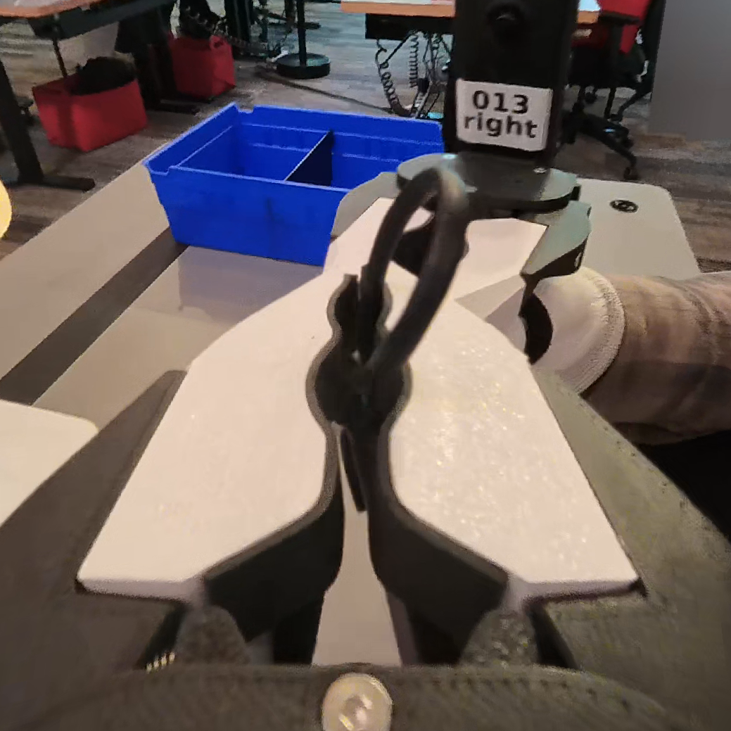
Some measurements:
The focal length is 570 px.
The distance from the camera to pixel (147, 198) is 740 mm.
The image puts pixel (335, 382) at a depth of 103 mm.
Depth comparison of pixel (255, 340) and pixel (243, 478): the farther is pixel (255, 340).
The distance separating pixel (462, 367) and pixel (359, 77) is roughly 4096 mm.
